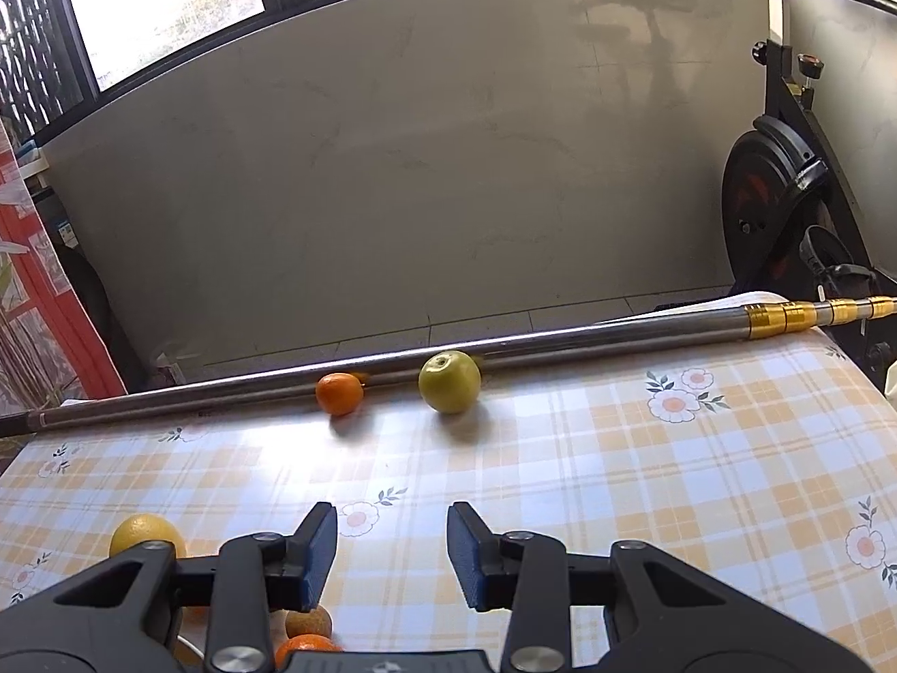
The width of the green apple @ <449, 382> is 4.6 centimeters.
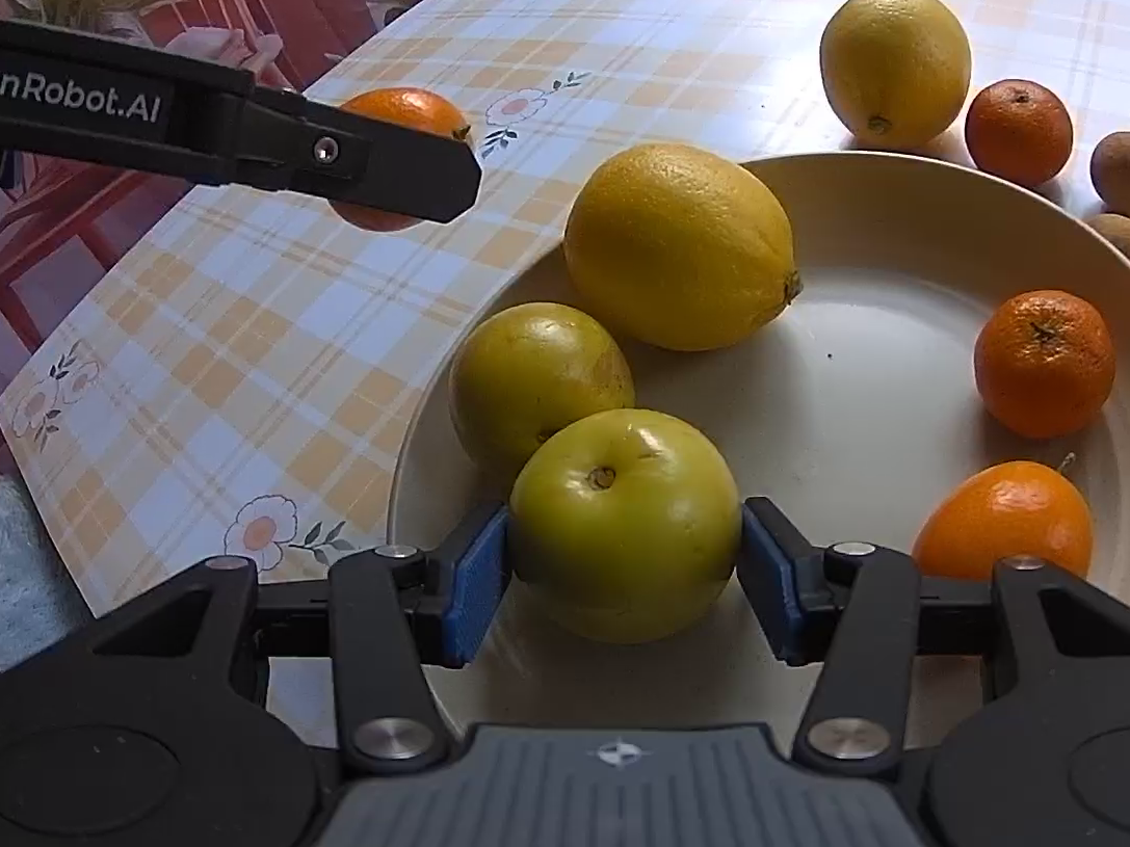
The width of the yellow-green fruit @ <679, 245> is 5.8 centimeters.
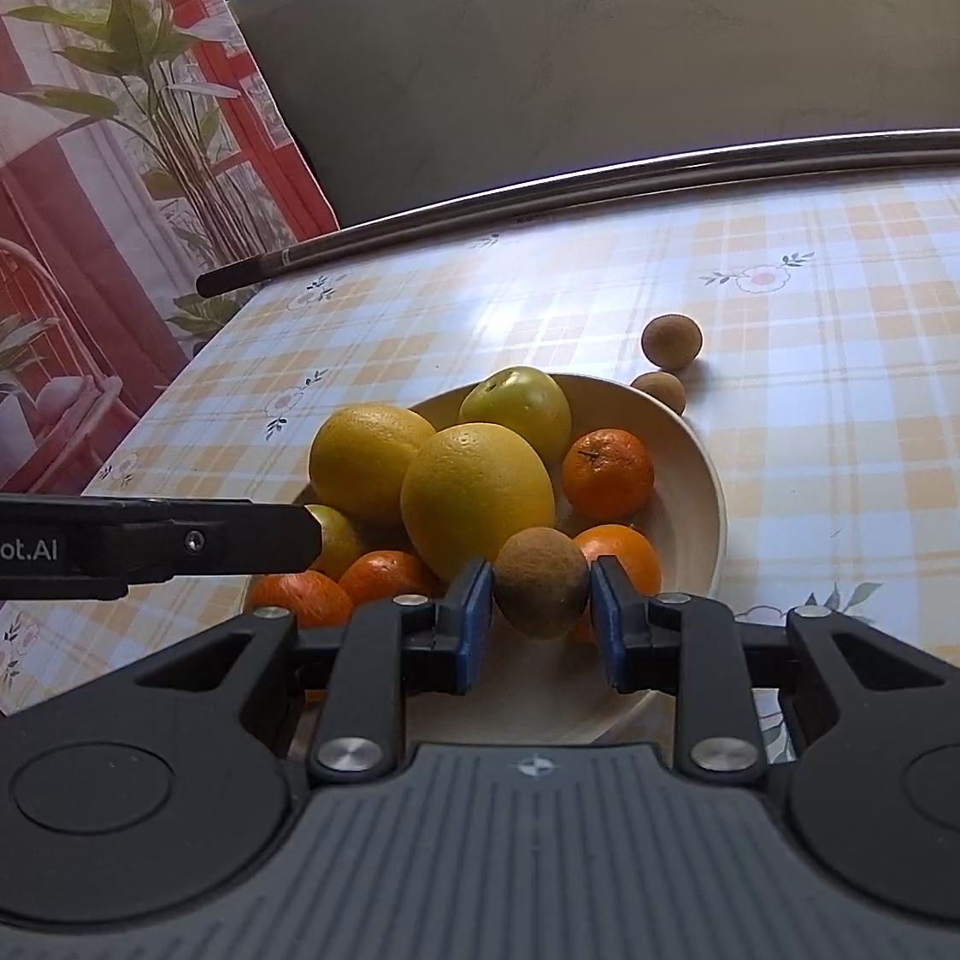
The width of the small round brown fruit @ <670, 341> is 2.8 centimeters.
